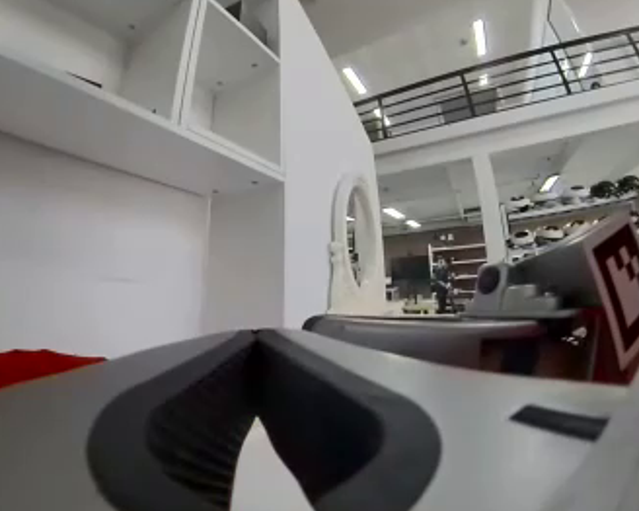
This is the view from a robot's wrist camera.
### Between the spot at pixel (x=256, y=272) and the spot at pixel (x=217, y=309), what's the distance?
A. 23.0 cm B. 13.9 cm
B. 13.9 cm

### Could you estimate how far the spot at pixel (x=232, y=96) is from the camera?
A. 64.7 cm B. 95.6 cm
A. 64.7 cm

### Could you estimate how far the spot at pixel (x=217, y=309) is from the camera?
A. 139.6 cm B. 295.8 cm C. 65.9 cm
C. 65.9 cm

